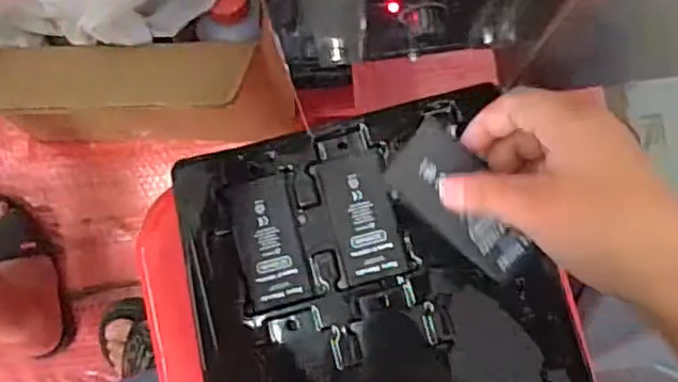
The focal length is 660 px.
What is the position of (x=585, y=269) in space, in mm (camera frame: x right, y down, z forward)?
(107, 34, 288)

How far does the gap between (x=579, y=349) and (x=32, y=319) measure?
739 millimetres

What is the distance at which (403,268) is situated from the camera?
435mm

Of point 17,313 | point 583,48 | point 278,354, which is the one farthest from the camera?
point 17,313

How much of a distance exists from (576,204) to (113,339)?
60.0cm

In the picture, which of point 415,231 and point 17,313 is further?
point 17,313

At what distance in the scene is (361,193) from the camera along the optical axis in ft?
1.461

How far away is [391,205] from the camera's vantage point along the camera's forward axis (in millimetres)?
441

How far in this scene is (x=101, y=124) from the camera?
93.1cm

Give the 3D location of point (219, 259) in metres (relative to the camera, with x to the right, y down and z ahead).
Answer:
(-0.080, 0.046, 0.441)

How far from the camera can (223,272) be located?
440mm

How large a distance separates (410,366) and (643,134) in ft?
2.365

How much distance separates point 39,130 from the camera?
91.6 centimetres

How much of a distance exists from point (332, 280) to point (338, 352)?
1.85 inches

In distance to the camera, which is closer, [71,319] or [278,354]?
[278,354]

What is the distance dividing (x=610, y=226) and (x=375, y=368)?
0.654 feet

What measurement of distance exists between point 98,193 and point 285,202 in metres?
0.609

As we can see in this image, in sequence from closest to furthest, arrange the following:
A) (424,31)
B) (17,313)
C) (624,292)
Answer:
(624,292)
(424,31)
(17,313)

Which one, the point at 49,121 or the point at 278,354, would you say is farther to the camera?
the point at 49,121

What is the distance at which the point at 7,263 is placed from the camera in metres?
0.848

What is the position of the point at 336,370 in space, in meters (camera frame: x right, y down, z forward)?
(-0.002, 0.117, 0.431)

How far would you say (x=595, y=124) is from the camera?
0.293m

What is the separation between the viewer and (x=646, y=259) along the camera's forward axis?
272 mm
